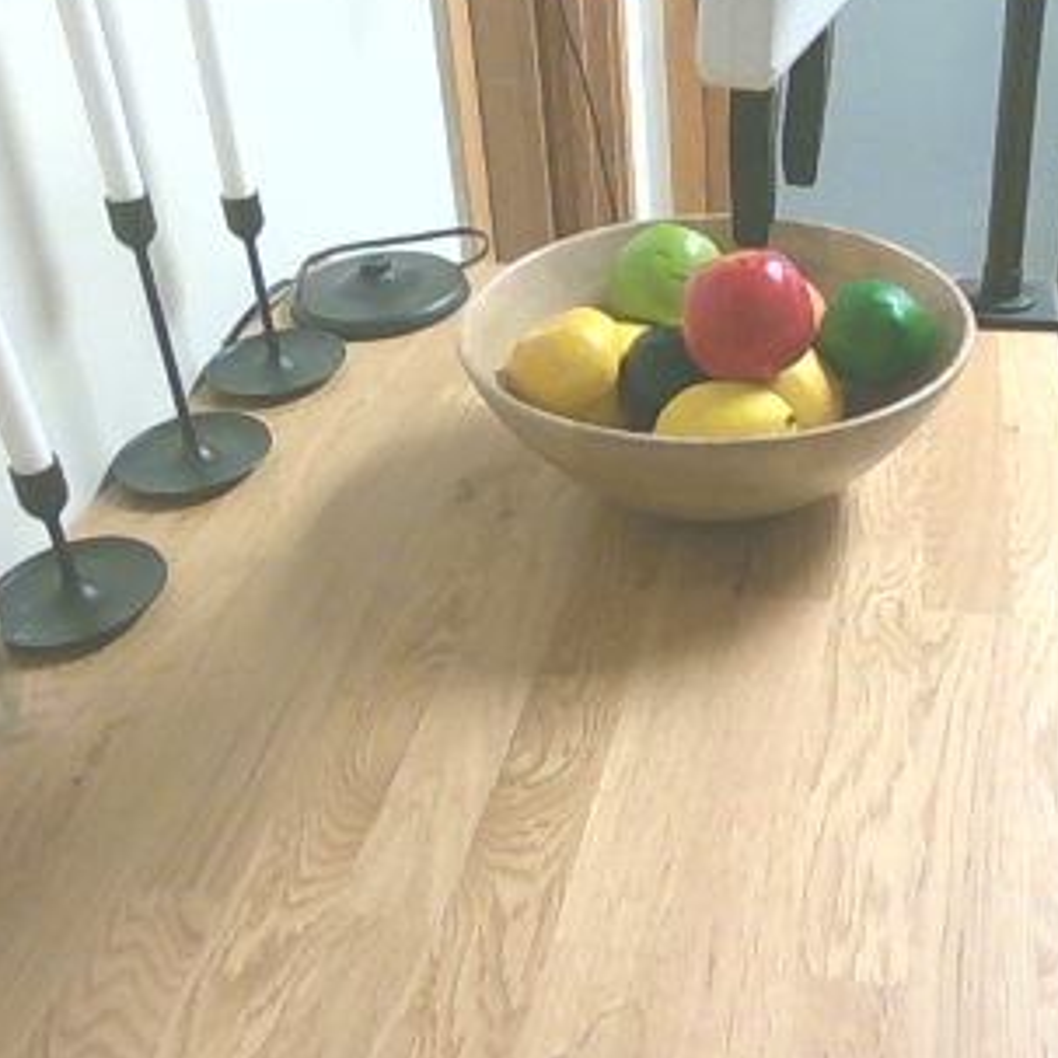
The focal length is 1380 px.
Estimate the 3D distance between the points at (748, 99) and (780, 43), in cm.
4.4
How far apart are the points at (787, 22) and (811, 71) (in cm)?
12.4
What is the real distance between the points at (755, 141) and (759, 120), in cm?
1.2
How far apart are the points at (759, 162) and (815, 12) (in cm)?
7.8
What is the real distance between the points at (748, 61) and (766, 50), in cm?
0.9
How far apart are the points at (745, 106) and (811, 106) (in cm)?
10.6
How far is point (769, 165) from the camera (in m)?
0.685
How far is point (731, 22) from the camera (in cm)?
61.0
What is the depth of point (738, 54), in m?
0.614
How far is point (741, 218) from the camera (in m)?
0.711
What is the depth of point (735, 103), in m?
0.669
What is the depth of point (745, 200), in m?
0.703
